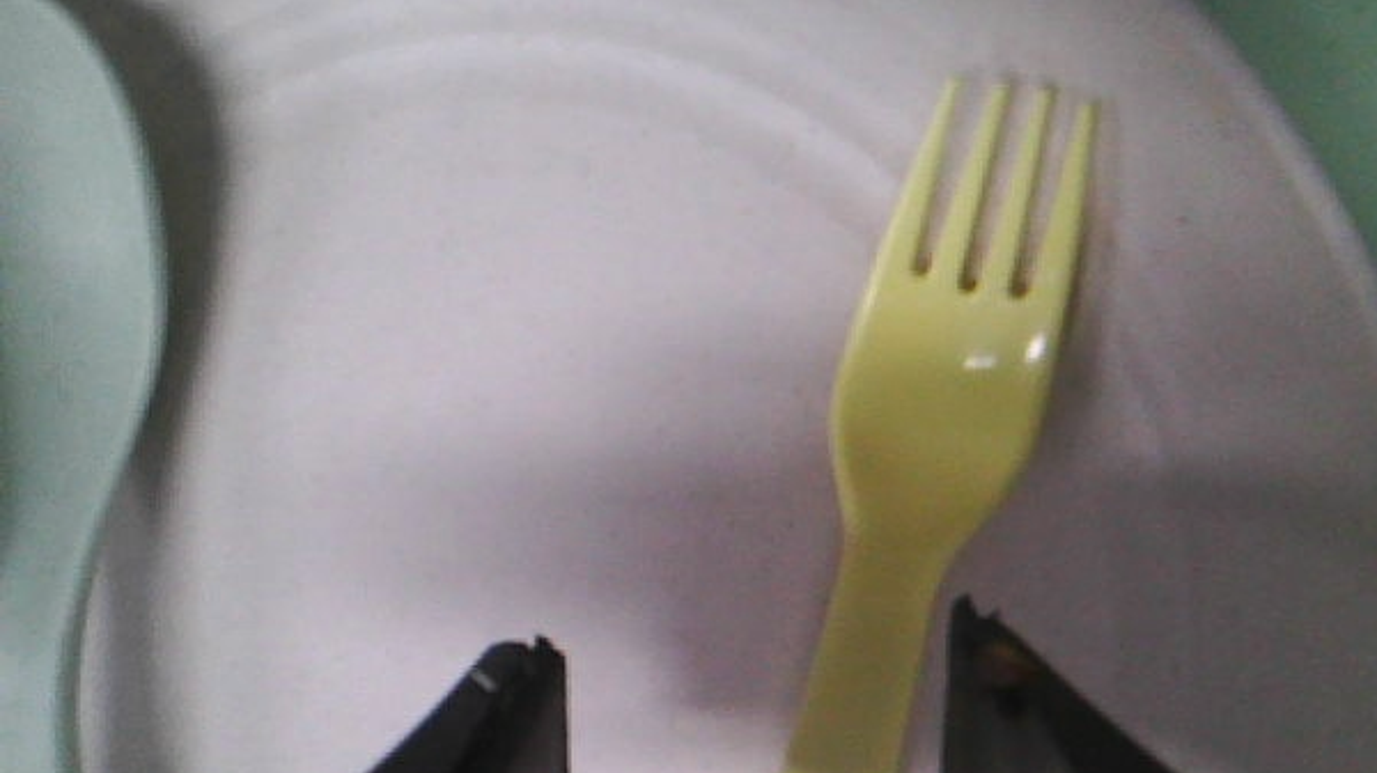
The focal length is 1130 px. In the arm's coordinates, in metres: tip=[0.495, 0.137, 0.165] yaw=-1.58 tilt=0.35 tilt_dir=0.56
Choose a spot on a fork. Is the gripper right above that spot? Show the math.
Fork: at (930, 508)
Where the gripper would land: (805, 630)
Offset right in the picture ≈ 0.017 m
Offset up in the picture ≈ 0.017 m
Picture right, in the arm's axes = (cos(yaw), sin(yaw)) = (cos(-1.58), sin(-1.58)) = (-0.009, -1.000)
Picture up, in the arm's axes = (-sin(yaw), cos(yaw)) = (1.000, -0.009)
Move = offset right * picture right + offset up * picture up = 0.017 * (-0.009, -1.000) + 0.017 * (1.000, -0.009) = (0.017, -0.017) m
Goal = tip + move = (0.495, 0.137) + (0.017, -0.017) = (0.512, 0.120) m
Length of the move = sqrt(0.017^2 + (-0.017)^2) = 0.024 m
Lined up (within 0.02 m)? 0.024 >= 0.02, so no
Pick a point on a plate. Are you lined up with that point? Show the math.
Plate: at (531, 393)
Where the gripper would land: (805, 630)
Offset right in the picture ≈ -0.038 m
Offset up in the picture ≈ 0.033 m
Picture right, in the arm's axes = (cos(yaw), sin(yaw)) = (cos(-1.58), sin(-1.58)) = (-0.009, -1.000)
Picture up, in the arm's axes = (-sin(yaw), cos(yaw)) = (1.000, -0.009)
Move = offset right * picture right + offset up * picture up = -0.038 * (-0.009, -1.000) + 0.033 * (1.000, -0.009) = (0.033, 0.038) m
Goal = tip + move = (0.495, 0.137) + (0.033, 0.038) = (0.528, 0.175) m
Length of the move = sqrt(0.033^2 + 0.038^2) = 0.050 m
Lined up (within 0.02 m)? 0.050 >= 0.02, so no
